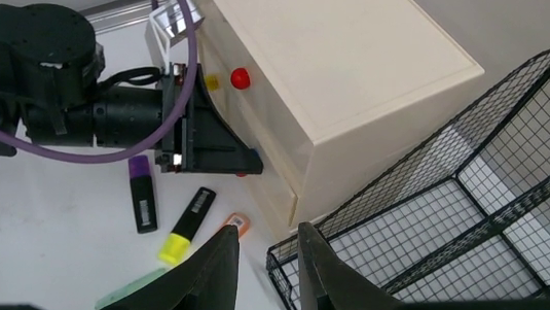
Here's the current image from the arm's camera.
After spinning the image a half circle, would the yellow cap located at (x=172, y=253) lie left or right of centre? Right
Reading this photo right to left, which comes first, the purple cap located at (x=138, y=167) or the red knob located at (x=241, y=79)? The red knob
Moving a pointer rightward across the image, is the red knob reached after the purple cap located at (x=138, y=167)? Yes
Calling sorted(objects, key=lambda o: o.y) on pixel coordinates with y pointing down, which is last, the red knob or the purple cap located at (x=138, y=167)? The purple cap
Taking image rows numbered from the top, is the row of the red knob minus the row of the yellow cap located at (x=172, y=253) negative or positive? Negative
